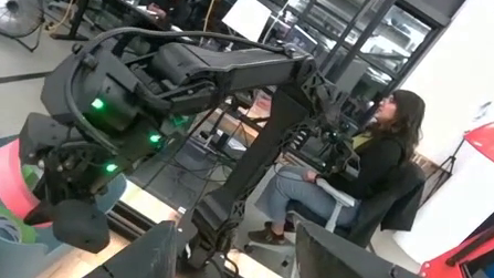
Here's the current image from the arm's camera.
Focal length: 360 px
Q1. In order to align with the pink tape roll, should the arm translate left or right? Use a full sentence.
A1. To center on the pink tape roll, the arm must translate left.

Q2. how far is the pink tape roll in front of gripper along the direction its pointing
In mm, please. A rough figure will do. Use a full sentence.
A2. In the gripper's forward direction, the gap from the tips to the pink tape roll measures 270mm.

